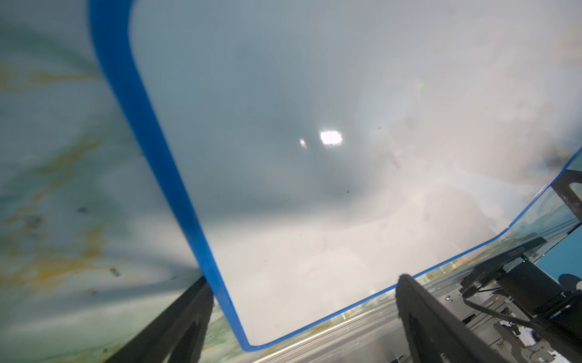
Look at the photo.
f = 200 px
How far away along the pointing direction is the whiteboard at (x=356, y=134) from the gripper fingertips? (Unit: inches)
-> 0.5in
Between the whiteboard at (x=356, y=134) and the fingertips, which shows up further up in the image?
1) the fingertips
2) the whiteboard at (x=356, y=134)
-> 2)
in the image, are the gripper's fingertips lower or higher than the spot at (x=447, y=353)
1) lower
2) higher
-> 2)
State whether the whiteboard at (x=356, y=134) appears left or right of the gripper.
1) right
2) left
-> 1)
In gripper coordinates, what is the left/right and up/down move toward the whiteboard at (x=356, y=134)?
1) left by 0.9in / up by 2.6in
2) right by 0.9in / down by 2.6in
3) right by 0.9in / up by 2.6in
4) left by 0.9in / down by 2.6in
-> 3)
